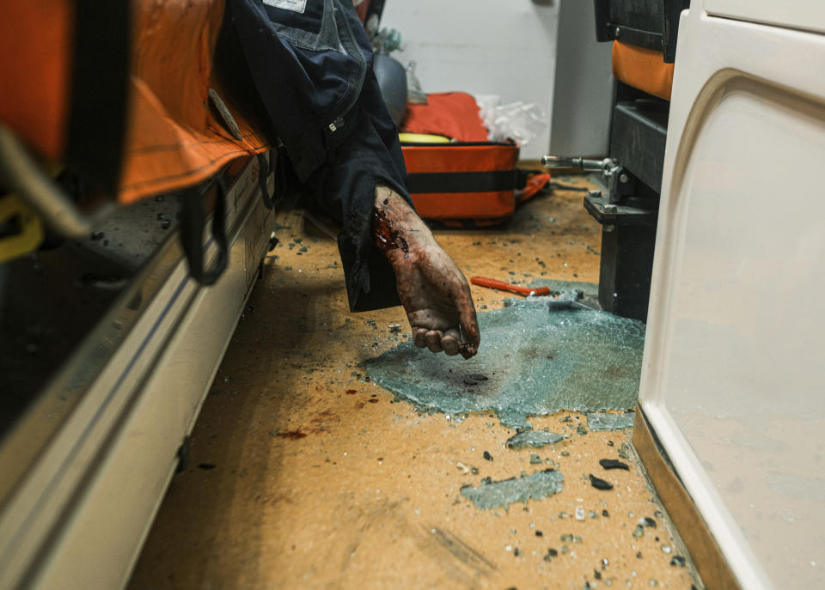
I'm curious how wide the black handle of bag near (198, 234) is.
(A) 0.05 metres
(B) 0.08 metres
(C) 0.11 metres
(D) 0.04 metres
A
What is the distance between the camera and the black handle of bag near (198, 234)?
(A) 1.20 metres
(B) 0.60 metres
(C) 0.85 metres
(D) 1.69 metres
A
How much is the distance from the white plastic bag near (511, 119) to the black handle of bag near (198, 234)?
(A) 2.09 metres
(B) 1.00 metres
A
For the orange medical bag near (468, 181) and the white plastic bag near (511, 119), whose distance to the camera is larger?
(A) the white plastic bag
(B) the orange medical bag
A
